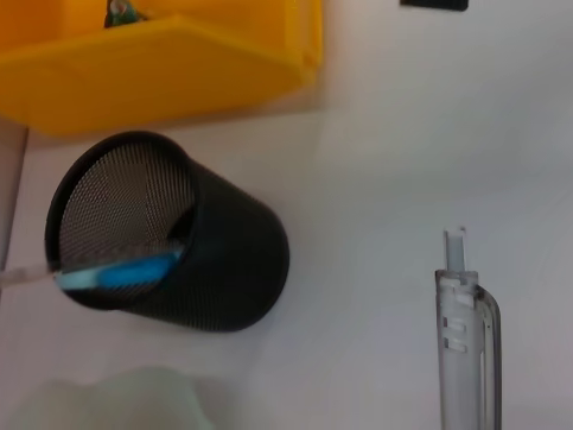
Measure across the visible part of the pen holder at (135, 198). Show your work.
Actual size ≈ 12.7 cm
Opposite edges: (52, 207), (288, 253)
Size in pixels = √((288 − 52)² + (253 − 207)²) = 240 px
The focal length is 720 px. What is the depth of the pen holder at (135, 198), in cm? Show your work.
Distance = focal length × actual size ÷ size in pixels = 720 × 12.7 ÷ 240 = 38.1 cm
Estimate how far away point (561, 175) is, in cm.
36.0
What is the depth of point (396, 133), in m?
0.402
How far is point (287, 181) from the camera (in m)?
0.419
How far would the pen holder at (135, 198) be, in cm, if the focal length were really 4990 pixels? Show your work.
Distance = focal length × actual size ÷ size in pixels = 4990 × 12.7 ÷ 240 = 264.1 cm
